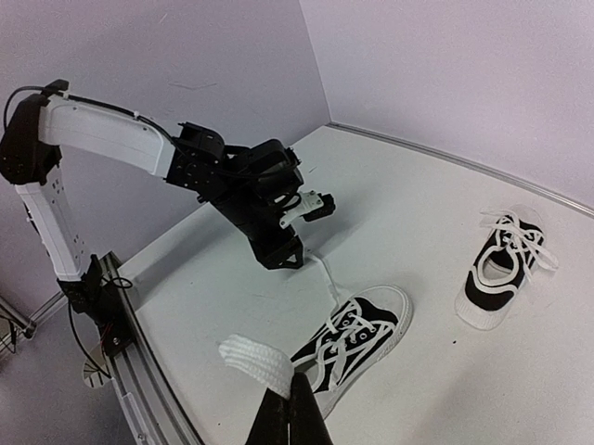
Operator: Can you tell how far the point at (81, 264) is from the camera?
(A) 26.0 cm
(B) 45.7 cm
Robot: (B) 45.7 cm
Operator: Is it the case that the point at (380, 99) lies farther from the camera than the point at (288, 351)?
(A) No
(B) Yes
Robot: (B) Yes
Operator: 30 cm: is the point at (244, 391) farther than that from the camera?
(A) No
(B) Yes
Robot: (B) Yes
Operator: I'd like the distance from the camera to the point at (337, 282).
(A) 28.1 cm
(B) 50.2 cm
Robot: (B) 50.2 cm
Operator: Would you say the point at (554, 243) lies more than 20 cm from where the camera is?
(A) No
(B) Yes
Robot: (B) Yes
